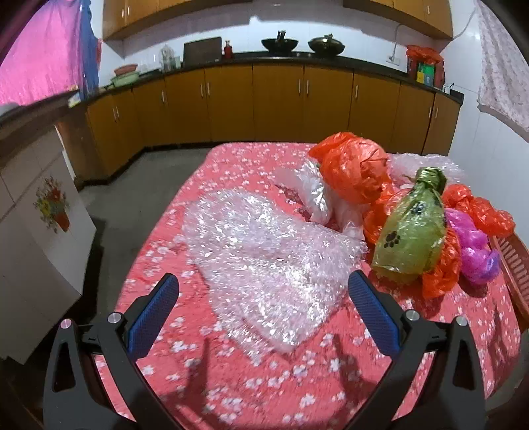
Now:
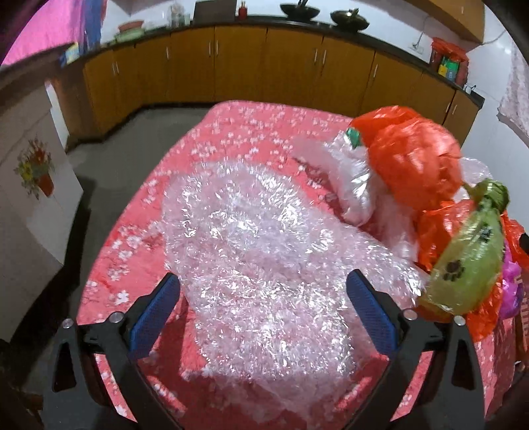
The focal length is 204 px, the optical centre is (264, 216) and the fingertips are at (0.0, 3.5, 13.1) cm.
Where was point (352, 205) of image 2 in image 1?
[314, 210]
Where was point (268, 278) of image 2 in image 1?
[254, 258]
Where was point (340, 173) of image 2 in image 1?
[304, 189]
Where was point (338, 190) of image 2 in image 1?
[304, 202]
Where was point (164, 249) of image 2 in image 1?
[186, 252]
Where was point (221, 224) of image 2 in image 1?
[224, 231]
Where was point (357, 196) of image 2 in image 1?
[316, 203]
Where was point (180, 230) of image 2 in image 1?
[197, 237]
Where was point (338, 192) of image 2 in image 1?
[305, 203]
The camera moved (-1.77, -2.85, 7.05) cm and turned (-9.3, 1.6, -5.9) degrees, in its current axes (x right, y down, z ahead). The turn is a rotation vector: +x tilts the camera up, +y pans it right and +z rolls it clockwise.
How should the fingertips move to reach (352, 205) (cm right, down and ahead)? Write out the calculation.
In image 1: (314, 210)
Lens distortion: too large to triangulate
Depth by eye ≈ 15.1 cm
Right of the camera ≈ 7.0 cm
Down from the camera ≈ -0.9 cm
Offset = (right, down, depth) − fingertips = (7.0, -0.9, 15.1) − (0.0, 3.5, 13.1) = (7.0, -4.4, 2.0) cm
Would closing now pinch that exact spot? no
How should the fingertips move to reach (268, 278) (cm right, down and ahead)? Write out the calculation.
In image 1: (254, 258)
Lens distortion: small
Corrected for the turn = (254, 258) rotated by (9.3, -1.6, 5.9) degrees = (246, 223)
Shift in y = 223 − 278 = -55 px
Pixels from centre = 223 − 216 = 7 px
Depth = (focal length × move down − pixels from centre × move ahead) / shift = (204 × (-2.85) − 7 × 7.05) / (-55) = (-581.4 − 49.35) / (-55) = -630.75 / (-55) = 11.5 cm
Right of the camera = (x − centre x) × depth / focal length = (268 − 264) × 11.5 / 204 = 0.2 cm
Down from the camera = (y − centre y) × depth / focal length = (278 − 216) × 11.5 / 204 = 3.5 cm
Offset = (right, down, depth) − fingertips = (0.2, 3.5, 11.5) − (0.0, 3.5, 13.1) = (0.2, 0.0, -1.6) cm
Would closing now pinch that exact spot? yes
